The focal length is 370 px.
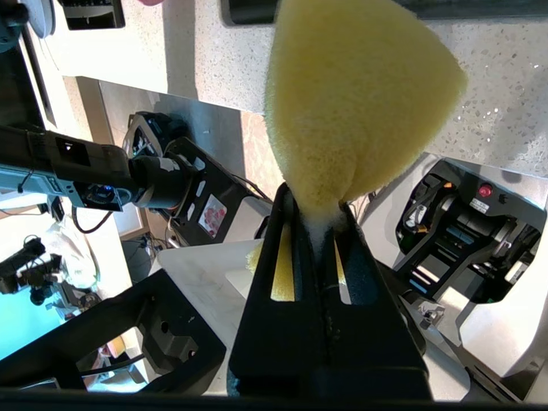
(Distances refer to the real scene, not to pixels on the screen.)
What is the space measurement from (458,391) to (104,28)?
0.796 metres

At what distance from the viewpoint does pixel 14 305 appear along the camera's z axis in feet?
14.867

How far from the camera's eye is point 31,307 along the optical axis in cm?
467.4

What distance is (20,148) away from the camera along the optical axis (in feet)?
1.406

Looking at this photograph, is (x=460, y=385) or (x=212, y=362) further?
(x=460, y=385)

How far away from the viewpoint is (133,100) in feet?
9.161

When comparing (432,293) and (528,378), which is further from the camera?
(528,378)

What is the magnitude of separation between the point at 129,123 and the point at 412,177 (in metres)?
1.962

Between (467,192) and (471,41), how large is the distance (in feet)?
2.444

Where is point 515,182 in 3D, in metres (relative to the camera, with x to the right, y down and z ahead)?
(0.529, -0.050, 0.806)

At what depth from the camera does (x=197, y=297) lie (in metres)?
0.286

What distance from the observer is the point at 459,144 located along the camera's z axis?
0.935ft

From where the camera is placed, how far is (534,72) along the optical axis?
0.234 metres

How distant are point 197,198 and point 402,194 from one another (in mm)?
648

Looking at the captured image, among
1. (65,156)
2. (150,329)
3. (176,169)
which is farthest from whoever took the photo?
(176,169)

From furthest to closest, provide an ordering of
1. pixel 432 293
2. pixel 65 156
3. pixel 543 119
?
pixel 432 293
pixel 65 156
pixel 543 119

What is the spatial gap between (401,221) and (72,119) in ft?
3.360

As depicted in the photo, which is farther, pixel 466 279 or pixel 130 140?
pixel 130 140

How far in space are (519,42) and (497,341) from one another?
0.950m

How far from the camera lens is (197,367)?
246 millimetres

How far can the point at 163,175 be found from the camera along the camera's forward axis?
1.934 ft

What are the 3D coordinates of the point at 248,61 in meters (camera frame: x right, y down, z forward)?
(-0.031, -0.170, 0.434)

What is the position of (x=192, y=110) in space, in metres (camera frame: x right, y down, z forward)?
(-0.488, -0.570, 2.207)
